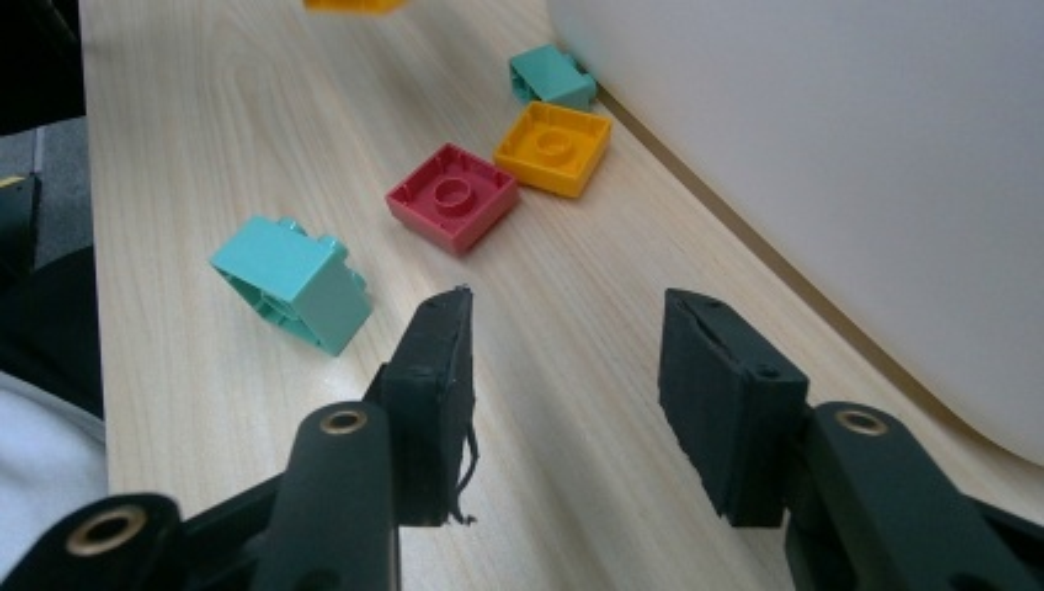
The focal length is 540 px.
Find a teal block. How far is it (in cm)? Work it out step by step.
Position in the image: (284, 269)
Endpoints: (246, 224), (354, 332)
Size in pixels = √((354 − 246)² + (332 − 224)²) = 153 px
Real size ≈ 4.3 cm
Depth = focal length × real size / size in pixels = 540 × 4.3 / 153 = 15.2 cm
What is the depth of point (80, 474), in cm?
18.0
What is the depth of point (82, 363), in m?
0.24
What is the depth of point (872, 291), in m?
0.13
